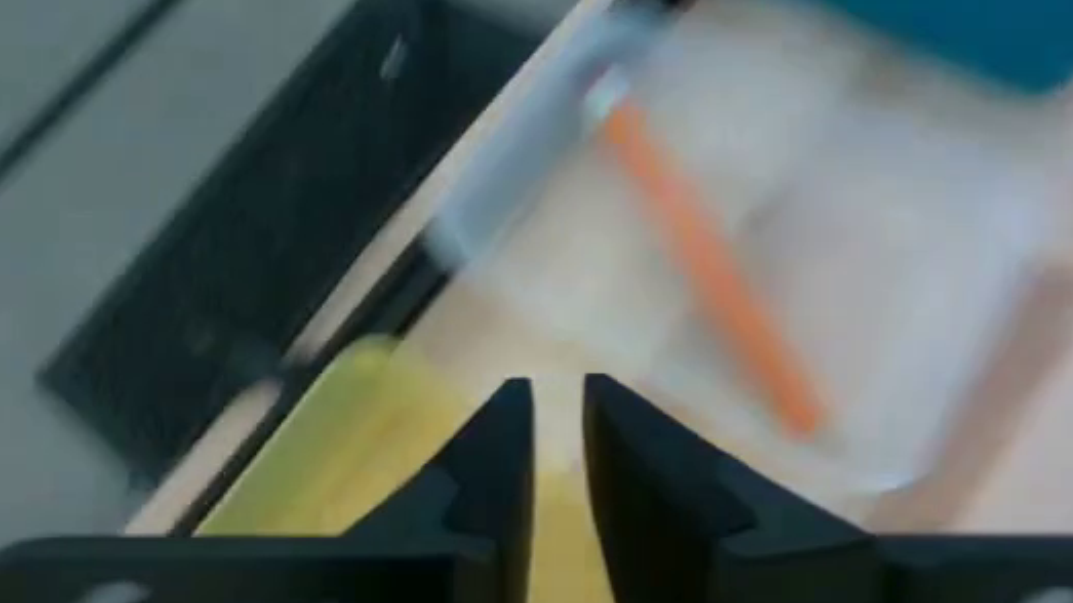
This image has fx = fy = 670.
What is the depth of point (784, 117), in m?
0.313
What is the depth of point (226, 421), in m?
0.297
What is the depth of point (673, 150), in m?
0.315
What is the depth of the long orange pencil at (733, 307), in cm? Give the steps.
Physical size ≈ 18.6 cm
Edge pixels: (597, 83), (811, 436)
Size in the image = √((811 − 597)² + (436 − 83)²) = 413 px
Distance = focal length × physical size ÷ size in the image = 670 × 18.6 ÷ 413 = 30.2 cm
